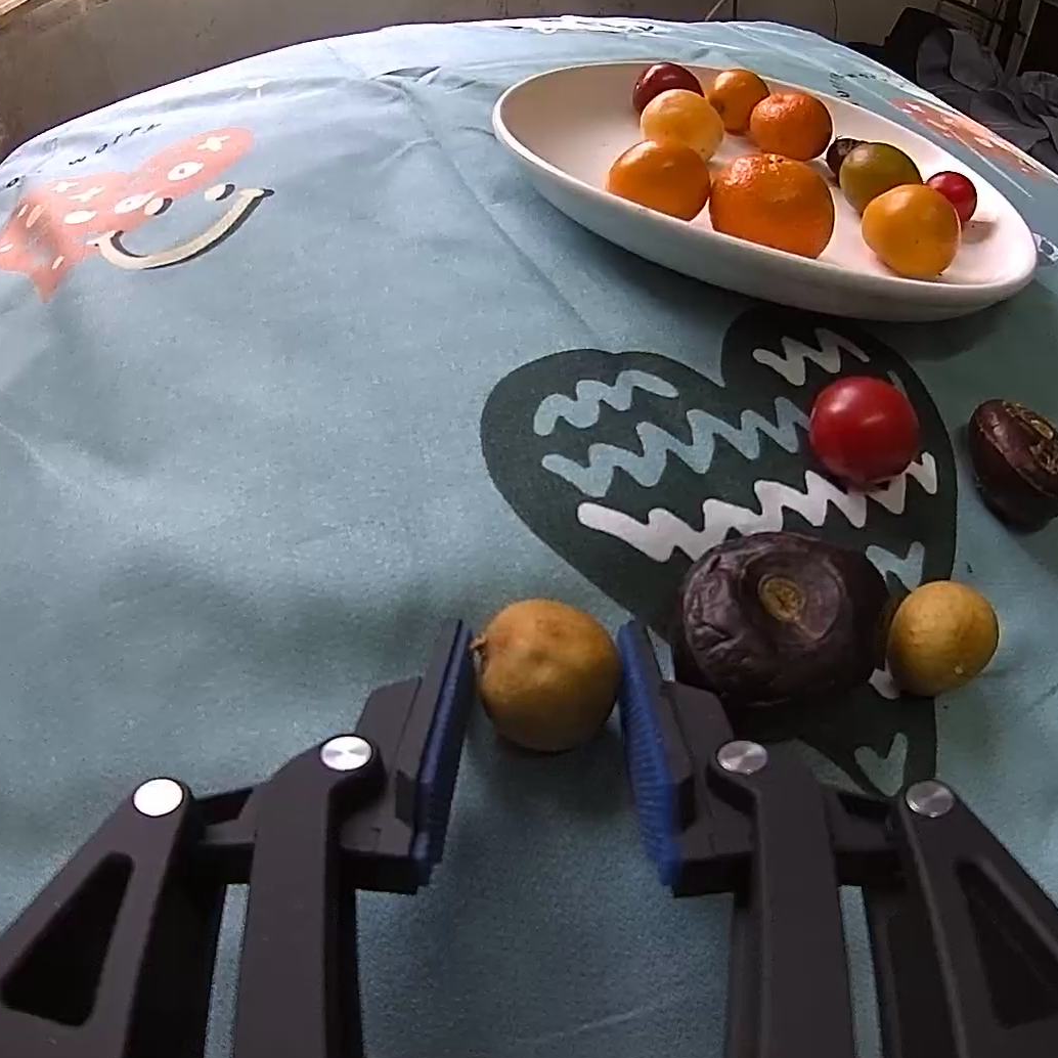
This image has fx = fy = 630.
Q: farther from camera: the small yellow fruit at 943,637 or the red tomato at 865,430?
A: the red tomato
Q: How much is the distance from the light blue printed cloth at 184,443 to the red tomato at 865,430? (Unit: centimetres)
A: 18 cm
Q: How far away does the light blue printed cloth at 184,443 sit from the point where this was shot? (Unit: centimetres)
A: 15 cm
Q: Any idea how far the small yellow fruit at 943,637 is from the yellow-brown fruit at 547,673? (Unit: centimetres)
A: 8 cm
